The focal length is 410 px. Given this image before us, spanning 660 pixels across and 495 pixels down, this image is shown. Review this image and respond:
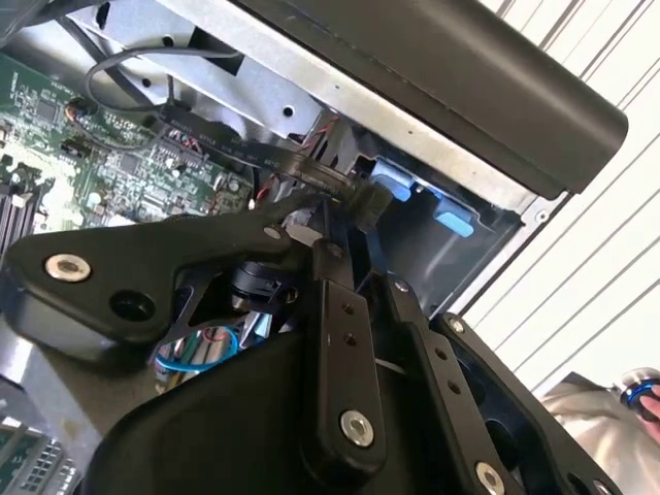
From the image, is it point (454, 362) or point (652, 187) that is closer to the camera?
point (454, 362)

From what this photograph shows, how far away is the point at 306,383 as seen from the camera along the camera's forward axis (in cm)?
7.4

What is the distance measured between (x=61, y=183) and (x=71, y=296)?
0.290 meters

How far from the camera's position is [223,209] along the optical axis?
0.314m

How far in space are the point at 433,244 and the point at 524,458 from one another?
13.7cm

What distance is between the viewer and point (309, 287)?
0.333ft

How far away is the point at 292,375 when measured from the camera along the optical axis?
7.9cm

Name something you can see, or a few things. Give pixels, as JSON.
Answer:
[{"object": "black disk wire", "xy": [237, 144]}]

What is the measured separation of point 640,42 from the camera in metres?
0.269

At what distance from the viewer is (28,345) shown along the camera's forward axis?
64mm

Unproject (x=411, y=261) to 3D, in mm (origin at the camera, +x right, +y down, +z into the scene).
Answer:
(47, 9, 229)

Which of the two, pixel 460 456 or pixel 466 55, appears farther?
pixel 466 55

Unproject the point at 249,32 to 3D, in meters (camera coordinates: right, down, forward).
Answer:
(-0.024, -0.064, 0.121)

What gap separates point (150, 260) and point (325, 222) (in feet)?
0.233

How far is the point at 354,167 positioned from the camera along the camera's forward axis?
15.9cm

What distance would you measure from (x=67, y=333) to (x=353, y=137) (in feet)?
0.420

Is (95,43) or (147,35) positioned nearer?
(147,35)

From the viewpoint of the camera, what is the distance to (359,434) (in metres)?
0.065
